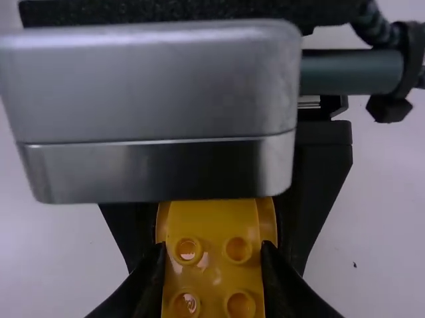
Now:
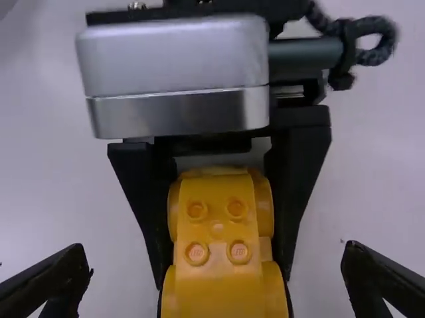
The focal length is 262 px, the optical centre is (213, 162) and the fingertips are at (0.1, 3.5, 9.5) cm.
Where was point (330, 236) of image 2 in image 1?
[342, 258]
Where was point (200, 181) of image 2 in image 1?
[193, 204]
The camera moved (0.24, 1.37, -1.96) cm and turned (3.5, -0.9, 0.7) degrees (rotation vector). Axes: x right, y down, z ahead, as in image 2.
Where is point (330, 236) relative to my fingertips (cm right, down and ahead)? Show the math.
In image 1: (342, 258)
Lens distortion: small
Without the rotation = (342, 258) rotated by (-3.5, 0.9, -0.7) degrees = (352, 276)
Disparity in y = 276 − 236 = 40 px
Pixels from centre = 276 − 162 = 114 px
Depth = (focal length × move down − pixels from centre × move ahead) / disparity = (262 × 1.37 − 114 × (-1.96)) / 40 = (358.94 − (-223.44)) / 40 = 582.38 / 40 = 14.6 cm
Right of the camera = (x − centre x) × depth / focal length = (330 − 213) × 14.6 / 262 = 6.5 cm
Down from the camera = (y − centre y) × depth / focal length = (236 − 162) × 14.6 / 262 = 4.1 cm
From the fingertips = (right, down, depth) − fingertips = (6.5, 4.1, 14.6) − (0.1, 3.5, 9.5) = (6.4, 0.6, 5.1) cm
If I closed now, would that point be between the fingertips? no
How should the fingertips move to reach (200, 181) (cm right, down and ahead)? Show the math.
In image 1: (193, 204)
Lens distortion: small
Without the rotation = (193, 204) rotated by (-3.5, 0.9, -0.7) degrees = (198, 221)
Disparity in y = 221 − 181 = 40 px
Pixels from centre = 221 − 162 = 59 px
Depth = (focal length × move down − pixels from centre × move ahead) / disparity = (262 × 1.37 − 59 × (-1.96)) / 40 = (358.94 − (-115.64)) / 40 = 474.58 / 40 = 11.9 cm
Right of the camera = (x − centre x) × depth / focal length = (200 − 213) × 11.9 / 262 = -0.6 cm
Down from the camera = (y − centre y) × depth / focal length = (181 − 162) × 11.9 / 262 = 0.9 cm
From the fingertips = (right, down, depth) − fingertips = (-0.6, 0.9, 11.9) − (0.1, 3.5, 9.5) = (-0.7, -2.6, 2.4) cm
If I closed now, would that point be between the fingertips? no
